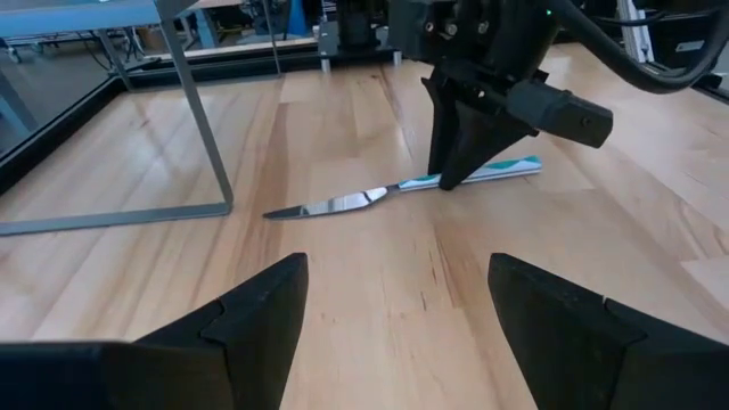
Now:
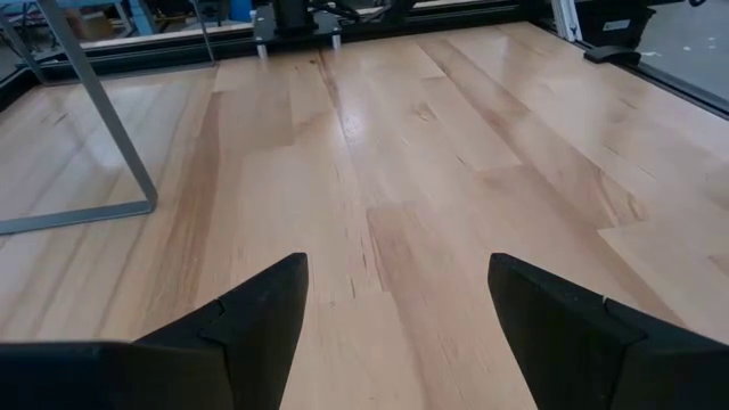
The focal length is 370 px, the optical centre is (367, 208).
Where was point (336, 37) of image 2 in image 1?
[397, 53]
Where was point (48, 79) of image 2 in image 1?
[134, 86]
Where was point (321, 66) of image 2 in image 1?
[383, 81]
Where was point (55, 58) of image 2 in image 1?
[140, 68]
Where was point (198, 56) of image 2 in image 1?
[266, 68]
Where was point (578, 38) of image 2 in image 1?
[649, 59]
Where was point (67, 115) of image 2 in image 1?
[150, 120]
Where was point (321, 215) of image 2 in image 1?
[389, 228]
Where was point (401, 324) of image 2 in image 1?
[473, 341]
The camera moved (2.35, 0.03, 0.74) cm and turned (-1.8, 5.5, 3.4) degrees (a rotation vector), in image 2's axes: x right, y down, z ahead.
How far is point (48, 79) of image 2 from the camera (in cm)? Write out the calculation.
Match in image 1: (134, 86)
Lens distortion: small
Corrected for the turn = (134, 86) rotated by (1.8, -5.5, -3.4) degrees = (70, 80)
Parallax in x = 70 - 48 = 22 px
Pixels from centre = 70 - 367 = -297 px
Depth = (focal length × move right - pixels from centre × move ahead) / parallax = (370 × 2.35 - (-297) × 0.74) / 22 = (869.5 - (-219.78)) / 22 = 1089.28 / 22 = 49.5 cm
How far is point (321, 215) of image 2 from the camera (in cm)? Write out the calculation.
Match in image 1: (389, 228)
Lens distortion: small
Corrected for the turn = (389, 228) rotated by (1.8, -5.5, -3.4) degrees = (354, 216)
Parallax in x = 354 - 321 = 33 px
Pixels from centre = 354 - 367 = -13 px
Depth = (focal length × move right - pixels from centre × move ahead) / parallax = (370 × 2.35 - (-13) × 0.74) / 33 = (869.5 - (-9.62)) / 33 = 879.12 / 33 = 26.6 cm
